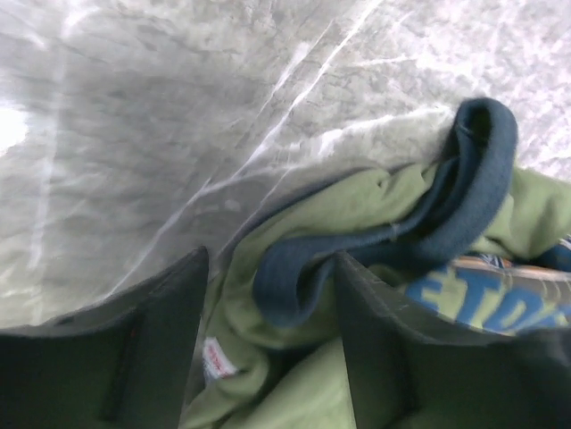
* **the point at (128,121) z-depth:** 12.8 cm
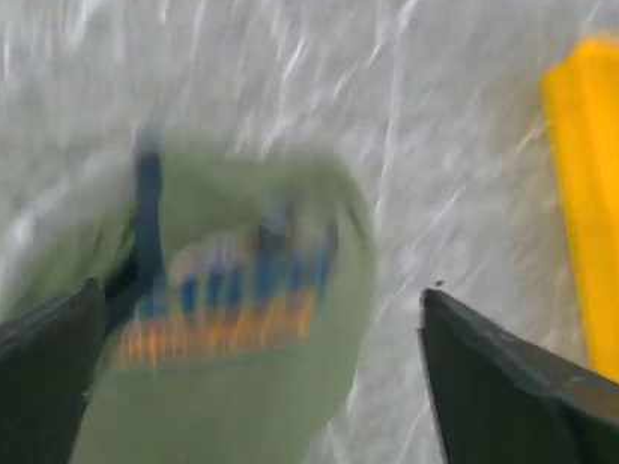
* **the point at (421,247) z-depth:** 50.8 cm
